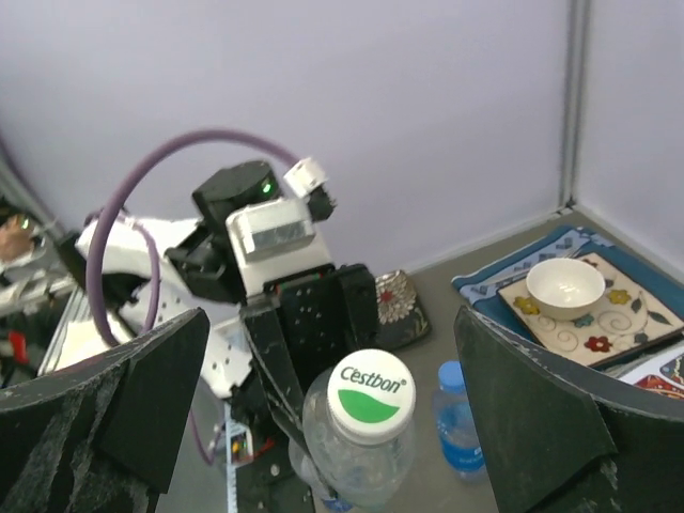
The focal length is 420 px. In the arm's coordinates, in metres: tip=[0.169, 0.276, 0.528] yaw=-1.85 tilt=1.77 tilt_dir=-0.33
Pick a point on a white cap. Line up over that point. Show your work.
White cap: at (371, 387)
Going straight down, the gripper lands: below the picture
Offset right in the picture ~ 0.009 m
Offset up in the picture ~ -0.017 m, ignoring height (the point only appears above the landing spot because of the viewpoint)
Picture right, in the arm's axes = (cos(yaw), sin(yaw)) = (cos(-1.85), sin(-1.85)) = (-0.276, -0.961)
Picture up, in the arm's axes = (-sin(yaw), cos(yaw)) = (0.961, -0.276)
Move = offset right * picture right + offset up * picture up = 0.009 * (-0.276, -0.961) + (-0.017) * (0.961, -0.276) = (-0.019, -0.004) m
New position = tip + move = (0.169, 0.276) + (-0.019, -0.004) = (0.150, 0.272) m
Distance to move = sqrt((-0.019)**2 + (-0.004)**2) = 0.019 m
Already lined up (within 0.02 m)? 0.019 < 0.02, so yes
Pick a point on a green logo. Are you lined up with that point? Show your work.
Green logo: at (364, 408)
Going straight down, the gripper lands: below the picture
Offset right in the picture ~ 0.006 m
Offset up in the picture ~ -0.023 m, ignoring height (the point only appears above the landing spot because of the viewpoint)
Picture right, in the arm's axes = (cos(yaw), sin(yaw)) = (cos(-1.85), sin(-1.85)) = (-0.276, -0.961)
Picture up, in the arm's axes = (-sin(yaw), cos(yaw)) = (0.961, -0.276)
Move = offset right * picture right + offset up * picture up = 0.006 * (-0.276, -0.961) + (-0.023) * (0.961, -0.276) = (-0.024, 0.001) m
New position = tip + move = (0.169, 0.276) + (-0.024, 0.001) = (0.145, 0.277) m
Distance to move = sqrt((-0.024)**2 + 0.001**2) = 0.024 m
Lined up (within 0.02 m)? 0.024 >= 0.02, so no
